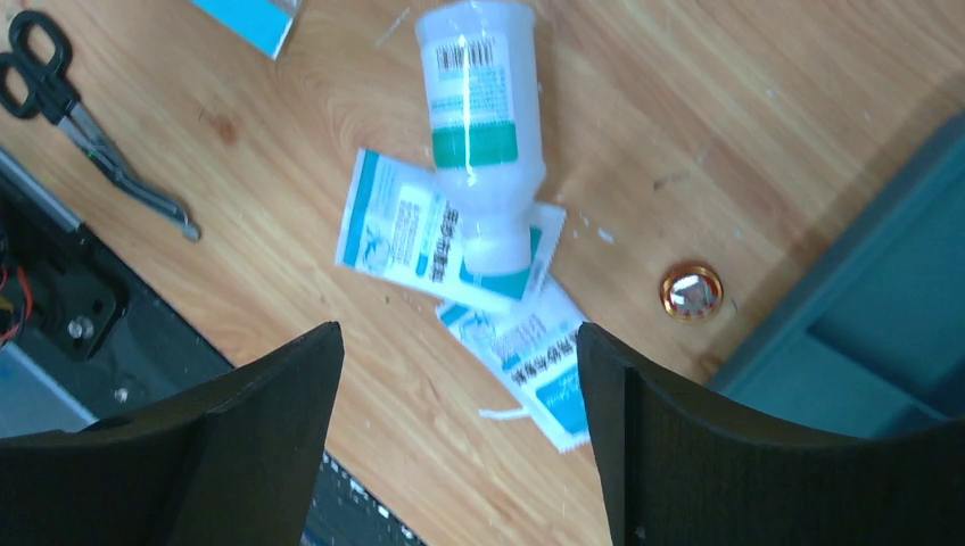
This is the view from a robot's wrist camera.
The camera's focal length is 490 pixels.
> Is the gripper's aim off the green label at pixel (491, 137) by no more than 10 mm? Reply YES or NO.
NO
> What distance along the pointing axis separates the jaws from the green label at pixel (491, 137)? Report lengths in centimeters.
6.8 cm
